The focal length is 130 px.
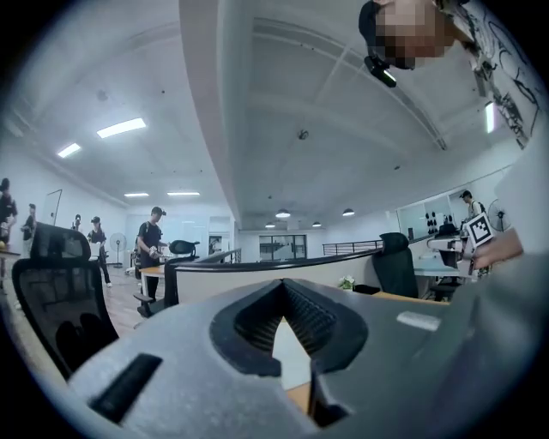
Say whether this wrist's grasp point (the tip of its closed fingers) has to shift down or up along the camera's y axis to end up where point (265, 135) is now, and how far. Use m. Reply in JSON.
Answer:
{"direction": "up", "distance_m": 1.962}

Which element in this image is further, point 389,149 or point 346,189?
point 346,189

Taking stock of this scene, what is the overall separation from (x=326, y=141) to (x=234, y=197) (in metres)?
2.687

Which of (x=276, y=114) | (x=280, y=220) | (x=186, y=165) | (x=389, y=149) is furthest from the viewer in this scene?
(x=280, y=220)

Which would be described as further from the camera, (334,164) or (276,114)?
(334,164)

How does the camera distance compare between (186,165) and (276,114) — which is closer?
(276,114)

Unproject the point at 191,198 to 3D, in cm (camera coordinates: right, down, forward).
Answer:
(-366.4, -76.7, 479.8)

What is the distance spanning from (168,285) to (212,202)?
4.816m

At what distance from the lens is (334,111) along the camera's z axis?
6.958ft

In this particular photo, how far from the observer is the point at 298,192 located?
5.779 meters

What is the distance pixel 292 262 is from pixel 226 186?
6.358ft

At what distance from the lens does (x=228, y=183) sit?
6.928 ft

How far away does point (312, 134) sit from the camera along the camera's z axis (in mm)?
2741

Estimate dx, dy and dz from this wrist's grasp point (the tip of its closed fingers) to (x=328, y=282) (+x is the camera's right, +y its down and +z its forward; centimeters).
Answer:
(32.2, 39.2, 67.9)

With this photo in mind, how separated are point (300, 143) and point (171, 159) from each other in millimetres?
3871

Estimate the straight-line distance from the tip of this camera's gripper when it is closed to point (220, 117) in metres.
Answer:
1.309

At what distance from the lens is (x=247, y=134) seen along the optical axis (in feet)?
8.706

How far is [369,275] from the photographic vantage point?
2.904 feet

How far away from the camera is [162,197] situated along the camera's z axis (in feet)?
14.367

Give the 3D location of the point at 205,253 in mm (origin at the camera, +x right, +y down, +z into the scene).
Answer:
(-2851, 1421, 4514)

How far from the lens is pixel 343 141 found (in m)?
2.926

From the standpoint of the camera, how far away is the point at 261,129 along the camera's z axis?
2556 mm

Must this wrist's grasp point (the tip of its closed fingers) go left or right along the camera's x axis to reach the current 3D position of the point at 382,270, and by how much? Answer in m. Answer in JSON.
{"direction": "right", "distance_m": 0.777}

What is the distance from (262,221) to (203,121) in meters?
6.013

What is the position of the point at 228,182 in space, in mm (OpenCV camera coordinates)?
(-859, -589, 2077)

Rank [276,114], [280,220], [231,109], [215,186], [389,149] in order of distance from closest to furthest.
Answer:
[231,109]
[276,114]
[389,149]
[215,186]
[280,220]

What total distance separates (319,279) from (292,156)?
347.4 centimetres
